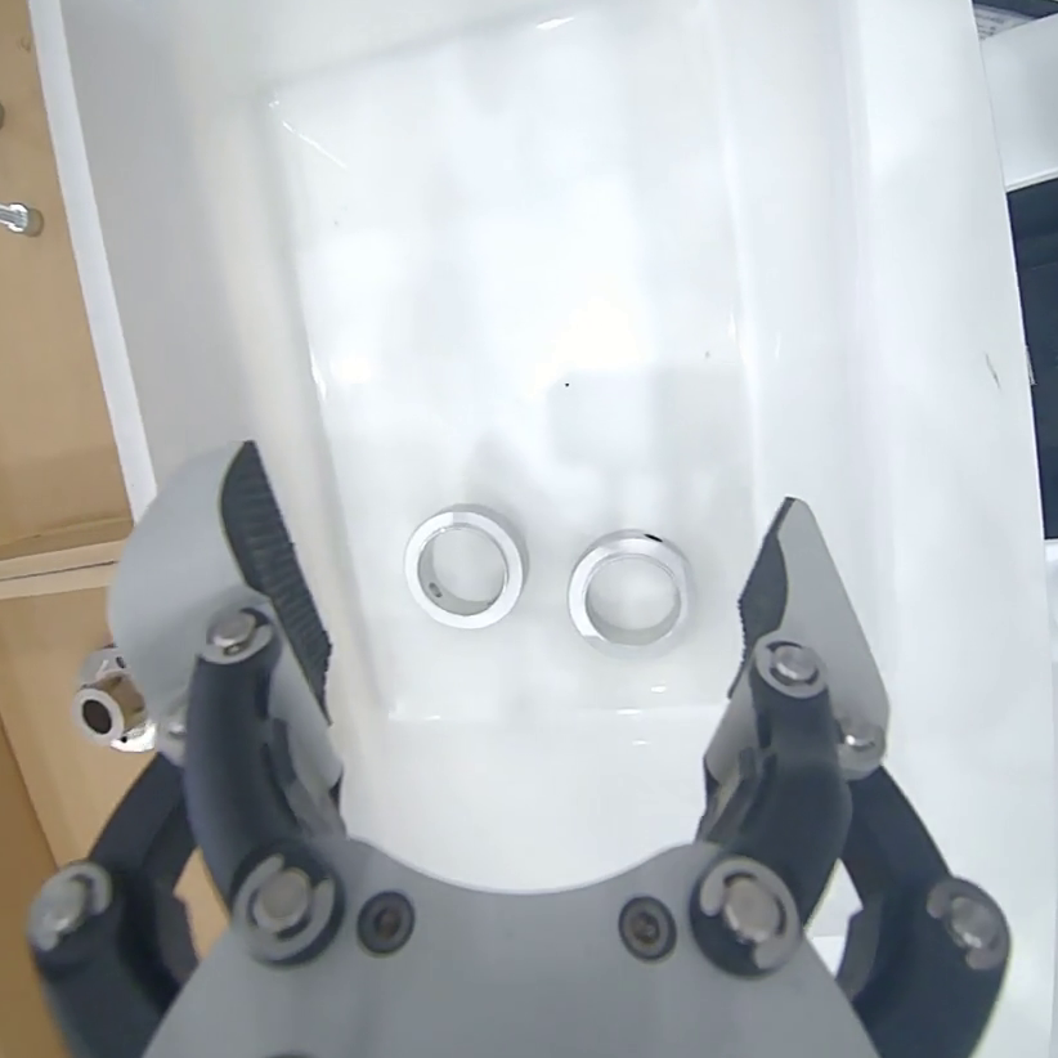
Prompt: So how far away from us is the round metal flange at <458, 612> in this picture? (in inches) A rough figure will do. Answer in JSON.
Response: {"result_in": 10}

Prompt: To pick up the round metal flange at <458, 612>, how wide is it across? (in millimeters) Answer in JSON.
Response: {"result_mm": 49}

